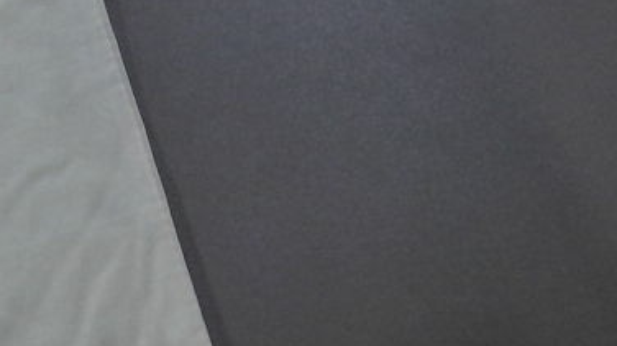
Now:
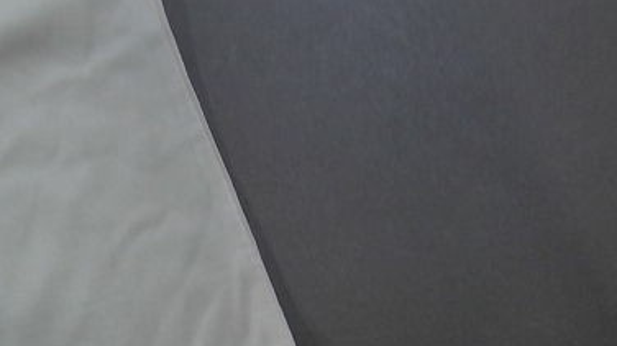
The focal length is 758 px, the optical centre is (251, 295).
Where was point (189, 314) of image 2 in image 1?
[86, 269]
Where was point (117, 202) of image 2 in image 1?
[17, 144]
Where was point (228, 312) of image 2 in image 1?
[130, 269]
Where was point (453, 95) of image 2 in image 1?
[391, 52]
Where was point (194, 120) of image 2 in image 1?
[110, 61]
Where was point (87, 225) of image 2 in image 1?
out of view
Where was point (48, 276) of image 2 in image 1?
out of view
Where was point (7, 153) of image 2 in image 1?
out of view
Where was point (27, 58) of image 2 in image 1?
out of view
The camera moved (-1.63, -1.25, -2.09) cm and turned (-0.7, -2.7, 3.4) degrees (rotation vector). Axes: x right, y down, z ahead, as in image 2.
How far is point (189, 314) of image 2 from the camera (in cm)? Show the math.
In image 1: (86, 269)
Lens distortion: small
Without the rotation = (86, 269) rotated by (0.7, 2.7, -3.4) degrees = (121, 269)
Disparity in x = 121 − 189 = -68 px
Pixels from centre = 121 − 251 = -130 px
Depth = (focal length × move right − pixels from centre × move ahead) / disparity = (758 × (-1.63) − (-130) × (-2.09)) / (-68) = (-1235.54 − 271.7) / (-68) = -1507.24 / (-68) = 22.2 cm
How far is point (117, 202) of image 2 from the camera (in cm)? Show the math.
In image 1: (17, 144)
Lens distortion: small
Without the rotation = (17, 144) rotated by (0.7, 2.7, -3.4) degrees = (46, 149)
Disparity in x = 46 − 117 = -71 px
Pixels from centre = 46 − 251 = -205 px
Depth = (focal length × move right − pixels from centre × move ahead) / disparity = (758 × (-1.63) − (-205) × (-2.09)) / (-71) = (-1235.54 − 428.45) / (-71) = -1663.99 / (-71) = 23.4 cm
